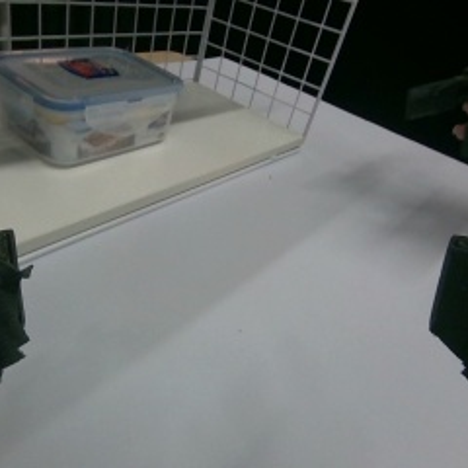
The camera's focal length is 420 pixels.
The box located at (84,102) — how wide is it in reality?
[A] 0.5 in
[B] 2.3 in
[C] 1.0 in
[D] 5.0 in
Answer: D
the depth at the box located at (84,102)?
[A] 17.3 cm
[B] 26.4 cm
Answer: B
